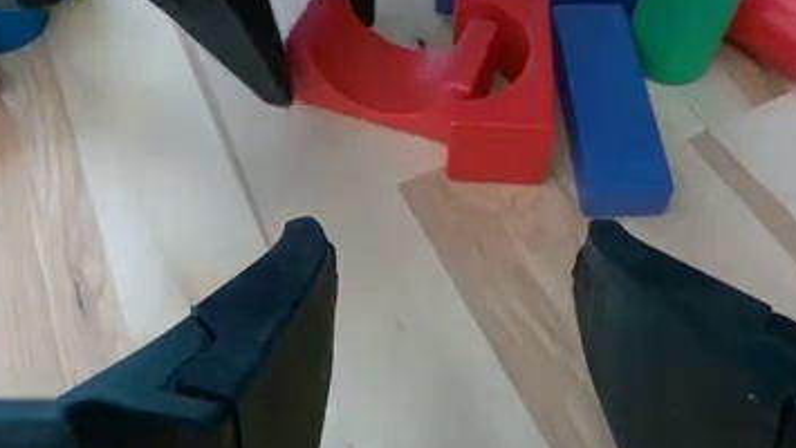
<question>Which way, left or right in the camera view, would the red block @ (794, 21) need to slide to close the horizontal gap with the blue block @ (615, 140)?
A. left B. right</question>
<answer>A. left</answer>
<question>If the robot collected items in top-down order as shown in the photo, which of the blue block @ (615, 140) or the red block @ (794, 21) would be collected earlier?
A. the blue block B. the red block</question>
<answer>B. the red block</answer>
<question>Suppose the camera were aimed squarely at the blue block @ (615, 140). Which way, right or left, should it pan to center the red block @ (794, 21)?
A. left B. right</question>
<answer>B. right</answer>
<question>A scan reads the image's pixels row by row starting from the top. Which does it reach first, the blue block @ (615, 140) or the red block @ (794, 21)?
A. the red block B. the blue block</question>
<answer>A. the red block</answer>
